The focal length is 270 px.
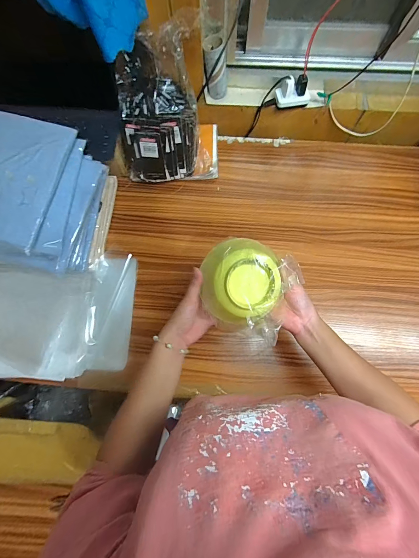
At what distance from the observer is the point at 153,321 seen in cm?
56.2

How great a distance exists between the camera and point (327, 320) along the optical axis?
56.1 centimetres

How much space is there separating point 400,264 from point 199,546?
611mm

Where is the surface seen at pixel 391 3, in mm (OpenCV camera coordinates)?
(340, -515, 503)

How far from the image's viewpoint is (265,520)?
18.6 centimetres

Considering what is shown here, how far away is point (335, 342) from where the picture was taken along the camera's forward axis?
0.41m

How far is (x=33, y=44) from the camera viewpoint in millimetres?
566

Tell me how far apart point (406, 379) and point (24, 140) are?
0.79 m

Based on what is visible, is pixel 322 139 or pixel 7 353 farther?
pixel 322 139

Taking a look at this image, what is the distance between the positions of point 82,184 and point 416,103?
78.1 cm

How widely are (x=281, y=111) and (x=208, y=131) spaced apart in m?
0.17

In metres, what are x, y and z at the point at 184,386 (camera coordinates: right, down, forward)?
(-0.048, 0.203, 0.509)

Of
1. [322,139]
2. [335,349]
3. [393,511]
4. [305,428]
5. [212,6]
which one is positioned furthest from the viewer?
[322,139]

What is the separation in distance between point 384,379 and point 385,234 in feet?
1.14

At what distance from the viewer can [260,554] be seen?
166 mm

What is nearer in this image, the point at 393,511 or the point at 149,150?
the point at 393,511

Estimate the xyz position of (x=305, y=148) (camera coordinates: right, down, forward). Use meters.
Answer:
(0.238, -0.324, 0.668)

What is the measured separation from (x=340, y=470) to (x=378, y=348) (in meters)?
0.40

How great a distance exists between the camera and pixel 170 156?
56.8 centimetres

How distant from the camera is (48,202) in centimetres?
41.2

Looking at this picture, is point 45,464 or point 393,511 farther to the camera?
point 45,464

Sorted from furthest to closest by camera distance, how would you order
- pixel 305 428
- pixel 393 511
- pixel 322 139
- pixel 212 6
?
pixel 322 139
pixel 212 6
pixel 305 428
pixel 393 511

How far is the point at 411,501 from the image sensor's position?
7.23 inches
